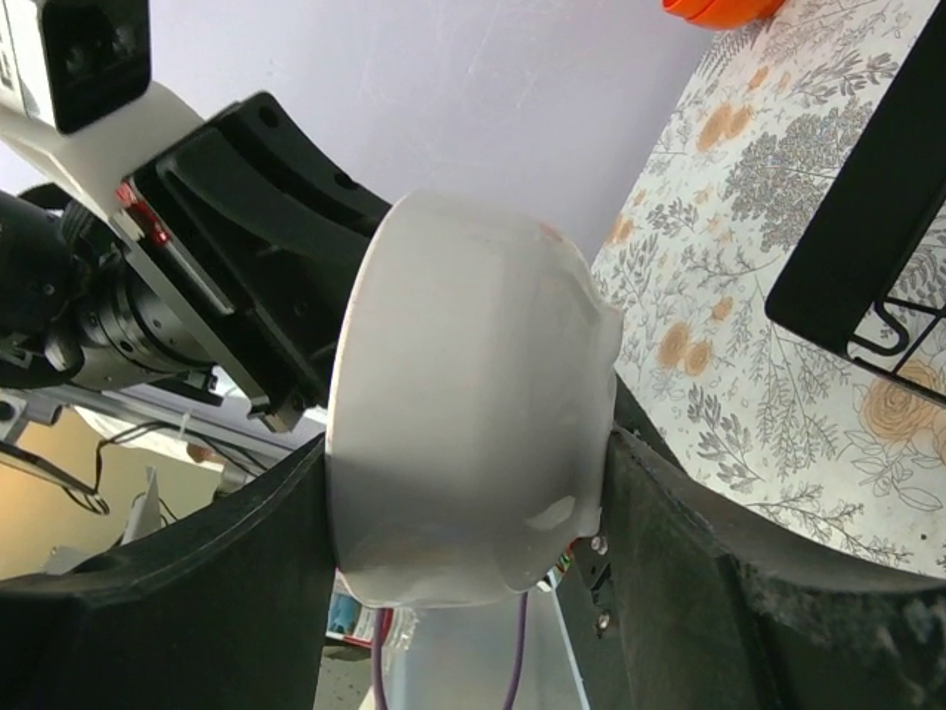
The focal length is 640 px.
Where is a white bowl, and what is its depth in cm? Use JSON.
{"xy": [481, 339], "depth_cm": 12.4}
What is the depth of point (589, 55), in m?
0.70
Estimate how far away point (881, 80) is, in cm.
38.6
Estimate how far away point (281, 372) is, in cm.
22.6
